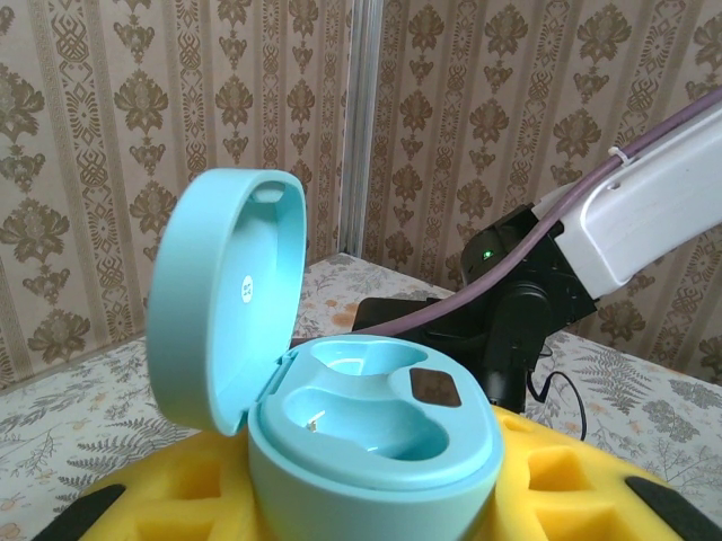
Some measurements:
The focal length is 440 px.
### The point at (271, 269) or the light teal charging case at pixel (372, 441): which one is nearer the camera? Format: JSON
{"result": "light teal charging case at pixel (372, 441)"}

### Looking at this photo, what's the depth of the point at (476, 267), in centimetres? Format: JSON
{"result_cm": 27.7}

### How far away from the viewer does the point at (218, 117) sit, in centimetres? Format: JSON
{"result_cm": 63.2}

### Depth comparison between the point at (490, 441) and the point at (23, 356): which is farther? Format: JSON
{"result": "point at (23, 356)"}

### depth of the point at (687, 452)
Report lengths in centimetres. Format: JSON
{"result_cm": 47.6}

### Let me know the depth of the point at (575, 173). Report lengths in centimetres. Format: JSON
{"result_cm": 67.9}

